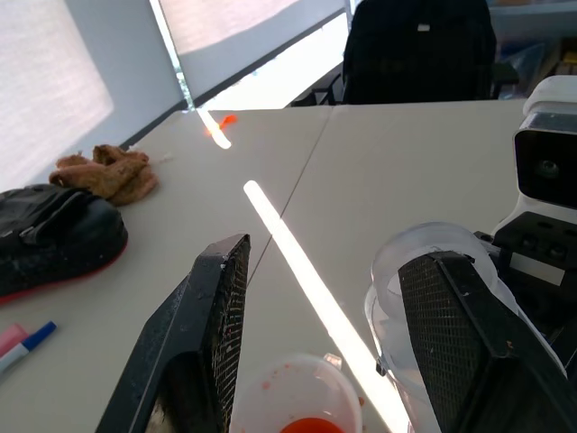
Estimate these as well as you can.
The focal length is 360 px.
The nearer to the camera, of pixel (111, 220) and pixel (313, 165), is pixel (111, 220).
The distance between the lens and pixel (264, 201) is 509 mm.
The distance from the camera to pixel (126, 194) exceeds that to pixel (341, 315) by 222 mm.
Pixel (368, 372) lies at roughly 291 mm from the camera.
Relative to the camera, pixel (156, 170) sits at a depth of 634 mm.
